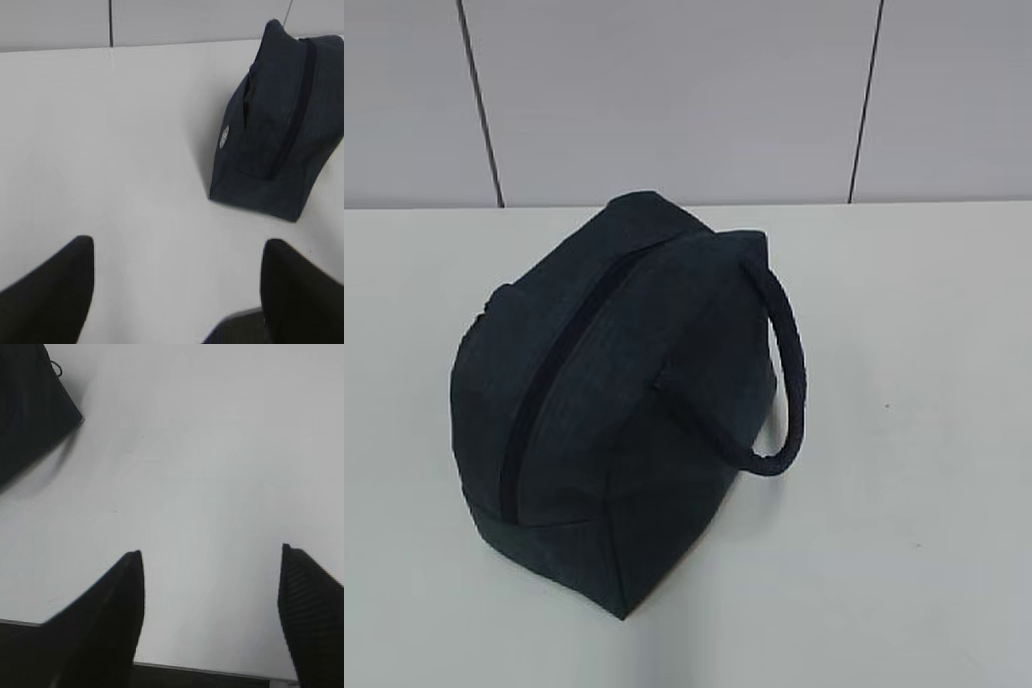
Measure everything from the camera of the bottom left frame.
<question>How far must you still advance to be level with the lunch bag seen at (x=13, y=403)?</question>
<answer>~322 mm</answer>
<question>what sideways move puts the gripper in line with the lunch bag seen at (x=13, y=403)?</question>
<answer>left by 214 mm</answer>
